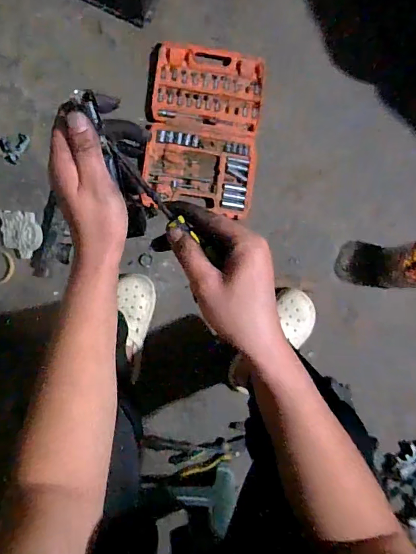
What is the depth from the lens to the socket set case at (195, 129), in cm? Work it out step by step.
Opposite edges: (206, 47), (208, 207)
True size across the line of sight ≈ 37.5 cm
Apparent size = √((208 − 206)² + (207 − 47)²) = 160 px
Focal length ≈ 400 px
Distance from the camera = focal length × true size ÷ apparent size = 400 × 37.5 ÷ 160 = 93.8 cm
